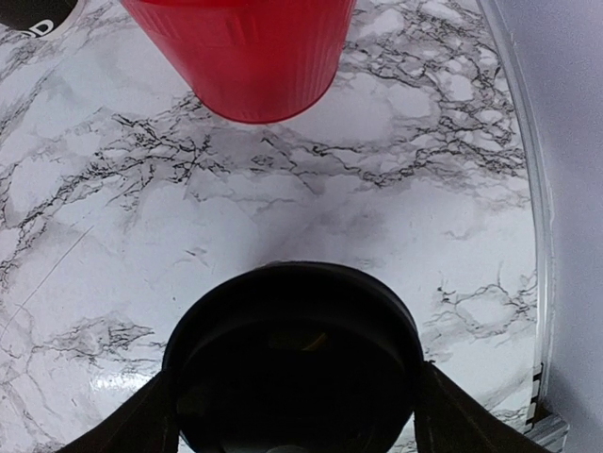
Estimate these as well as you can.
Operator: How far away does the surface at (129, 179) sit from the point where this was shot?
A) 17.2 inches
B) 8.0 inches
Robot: B)
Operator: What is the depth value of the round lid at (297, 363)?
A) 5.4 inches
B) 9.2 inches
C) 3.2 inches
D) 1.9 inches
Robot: C)
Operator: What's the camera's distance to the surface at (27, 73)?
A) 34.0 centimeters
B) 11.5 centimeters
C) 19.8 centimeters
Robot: C)
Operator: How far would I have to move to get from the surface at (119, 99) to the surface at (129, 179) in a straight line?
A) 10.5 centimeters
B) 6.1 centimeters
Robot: B)
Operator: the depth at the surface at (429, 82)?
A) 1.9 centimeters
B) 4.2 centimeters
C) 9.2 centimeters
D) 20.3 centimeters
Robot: D)
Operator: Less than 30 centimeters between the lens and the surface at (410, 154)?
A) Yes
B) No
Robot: A)
